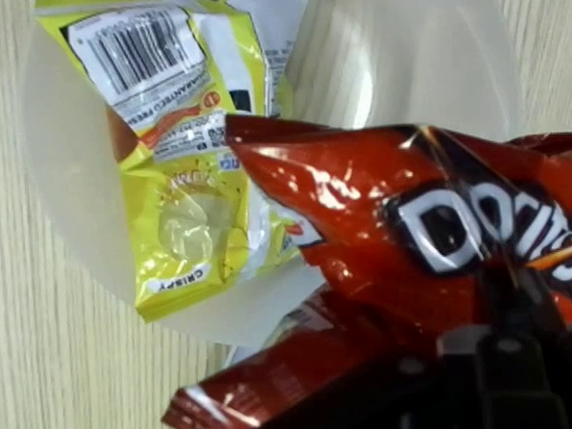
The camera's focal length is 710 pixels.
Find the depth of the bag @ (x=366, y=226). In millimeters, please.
Maybe 168 millimeters.
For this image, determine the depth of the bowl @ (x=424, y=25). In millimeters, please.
Estimated at 358 millimeters.
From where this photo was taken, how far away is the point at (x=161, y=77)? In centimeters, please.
Estimated at 29.3 centimeters.
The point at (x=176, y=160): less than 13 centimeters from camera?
no
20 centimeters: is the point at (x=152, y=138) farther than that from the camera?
yes
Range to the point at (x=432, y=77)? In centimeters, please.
Somewhere near 36.8 centimeters.
